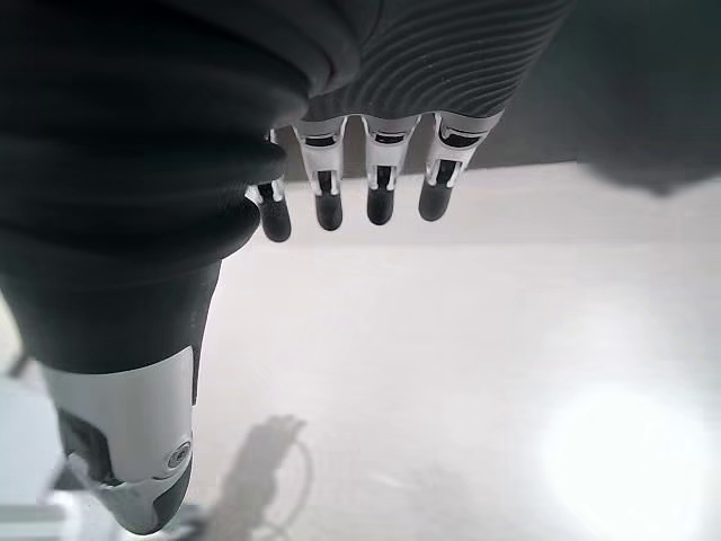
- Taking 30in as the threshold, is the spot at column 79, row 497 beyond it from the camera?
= no
